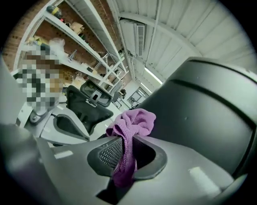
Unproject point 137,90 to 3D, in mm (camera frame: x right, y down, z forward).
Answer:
(608, -897, 4204)

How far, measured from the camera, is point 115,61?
2.22 m

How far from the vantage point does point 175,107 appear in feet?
0.36

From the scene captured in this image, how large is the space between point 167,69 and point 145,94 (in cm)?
239.8

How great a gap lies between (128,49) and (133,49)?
334mm

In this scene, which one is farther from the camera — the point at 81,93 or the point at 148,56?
the point at 148,56

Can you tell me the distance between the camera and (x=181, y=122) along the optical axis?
8.4cm

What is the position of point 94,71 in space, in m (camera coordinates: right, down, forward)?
(-0.884, -0.815, 1.343)

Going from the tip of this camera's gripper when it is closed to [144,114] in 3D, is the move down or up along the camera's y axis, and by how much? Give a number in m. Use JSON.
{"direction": "up", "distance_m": 0.030}

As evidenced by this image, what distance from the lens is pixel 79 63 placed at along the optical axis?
107.5 cm

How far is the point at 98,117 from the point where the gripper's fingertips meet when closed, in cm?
59.8

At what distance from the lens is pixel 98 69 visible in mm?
1925

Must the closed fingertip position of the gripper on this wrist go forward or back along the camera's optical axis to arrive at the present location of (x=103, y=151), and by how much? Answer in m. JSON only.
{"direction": "back", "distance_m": 0.051}

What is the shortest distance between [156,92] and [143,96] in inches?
162.40

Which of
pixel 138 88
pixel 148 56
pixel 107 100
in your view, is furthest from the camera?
pixel 138 88

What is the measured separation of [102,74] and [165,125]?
255.1 cm

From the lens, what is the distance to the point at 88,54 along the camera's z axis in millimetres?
1231

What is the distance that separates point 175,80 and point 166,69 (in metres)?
2.40

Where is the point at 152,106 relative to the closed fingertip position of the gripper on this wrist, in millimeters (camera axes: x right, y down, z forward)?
(71, -44, 49)

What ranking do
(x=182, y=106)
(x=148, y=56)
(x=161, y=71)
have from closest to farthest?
(x=182, y=106)
(x=148, y=56)
(x=161, y=71)

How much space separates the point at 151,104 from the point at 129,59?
3.15 metres

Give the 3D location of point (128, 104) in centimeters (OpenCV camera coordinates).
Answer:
(1.4, 6.9, 445.3)

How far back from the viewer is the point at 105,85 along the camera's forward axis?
115.12 inches

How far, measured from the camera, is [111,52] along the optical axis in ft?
4.73

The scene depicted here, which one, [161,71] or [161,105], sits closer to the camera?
[161,105]

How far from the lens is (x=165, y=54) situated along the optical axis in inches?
52.70
